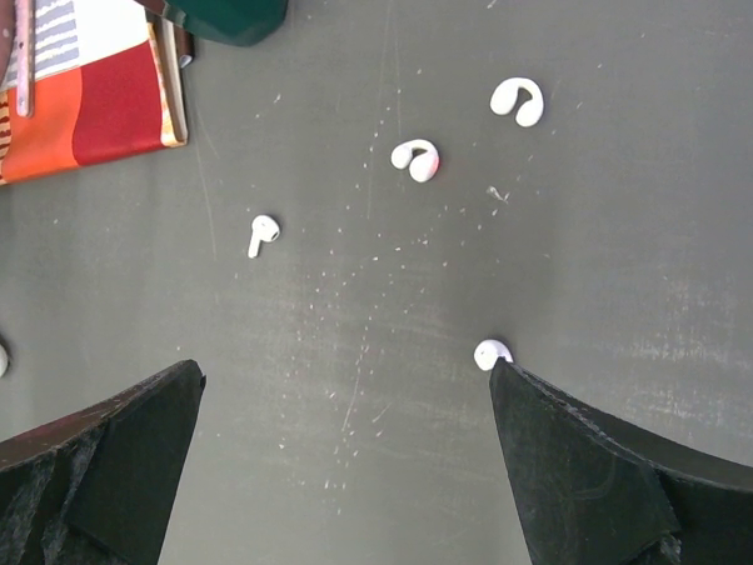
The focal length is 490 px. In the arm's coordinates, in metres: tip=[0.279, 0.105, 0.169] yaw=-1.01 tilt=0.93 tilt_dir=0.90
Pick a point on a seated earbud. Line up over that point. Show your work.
Seated earbud: pixel (264, 225)
Where the gripper would land: (452, 334)
Offset right in the picture: about -0.128 m
Offset up in the picture: about 0.070 m
Picture right, in the arm's axes = (cos(yaw), sin(yaw)) = (cos(-1.01), sin(-1.01)) = (0.532, -0.847)
Picture up, in the arm's axes = (-sin(yaw), cos(yaw)) = (0.847, 0.532)
Move = offset right * picture right + offset up * picture up = -0.128 * (0.532, -0.847) + 0.070 * (0.847, 0.532) = (-0.009, 0.146) m
New position = tip + move = (0.279, 0.105) + (-0.009, 0.146) = (0.270, 0.251) m
Distance to move = sqrt((-0.009)^2 + 0.146^2) = 0.146 m
Lined up to begin with (within 0.02 m)? 0.146 >= 0.02, so no
